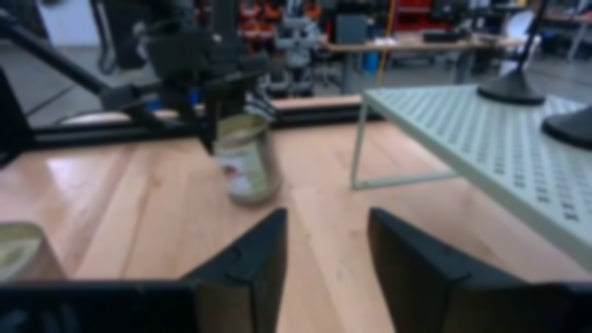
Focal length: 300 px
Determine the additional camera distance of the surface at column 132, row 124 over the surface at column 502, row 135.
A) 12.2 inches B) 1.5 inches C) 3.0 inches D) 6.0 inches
A)
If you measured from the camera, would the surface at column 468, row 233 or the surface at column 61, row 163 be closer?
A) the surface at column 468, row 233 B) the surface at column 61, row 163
A)
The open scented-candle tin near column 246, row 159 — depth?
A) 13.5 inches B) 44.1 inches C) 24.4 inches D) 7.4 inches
A)
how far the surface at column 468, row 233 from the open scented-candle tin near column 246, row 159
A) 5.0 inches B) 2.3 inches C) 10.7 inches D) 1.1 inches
C)
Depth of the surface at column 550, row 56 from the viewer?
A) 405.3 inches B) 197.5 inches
B)
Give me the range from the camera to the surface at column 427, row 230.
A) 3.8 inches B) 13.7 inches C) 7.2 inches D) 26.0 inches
B)
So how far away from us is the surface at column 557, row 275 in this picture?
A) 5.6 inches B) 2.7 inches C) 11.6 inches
C)
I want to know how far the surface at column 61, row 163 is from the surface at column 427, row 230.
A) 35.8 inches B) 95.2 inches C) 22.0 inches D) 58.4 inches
C)
